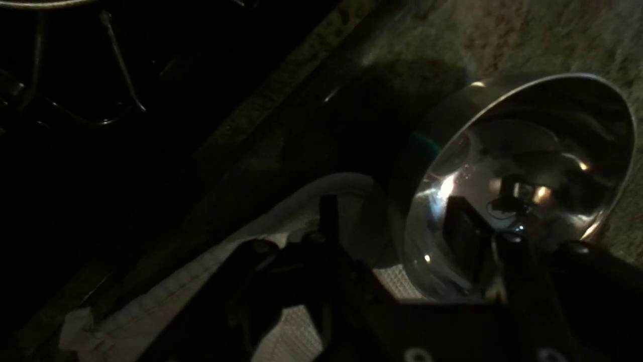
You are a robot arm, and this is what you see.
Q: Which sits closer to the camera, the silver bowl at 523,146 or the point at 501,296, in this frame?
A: point at 501,296
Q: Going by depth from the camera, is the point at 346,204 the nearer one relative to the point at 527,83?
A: no
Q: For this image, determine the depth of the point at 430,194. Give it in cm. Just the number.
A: 19.5
